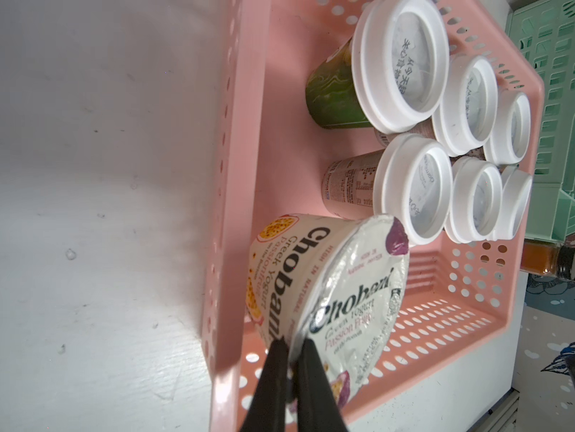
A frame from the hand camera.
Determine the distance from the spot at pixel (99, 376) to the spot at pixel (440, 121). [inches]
10.4 inches
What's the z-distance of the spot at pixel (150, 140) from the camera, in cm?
14.2 centimetres
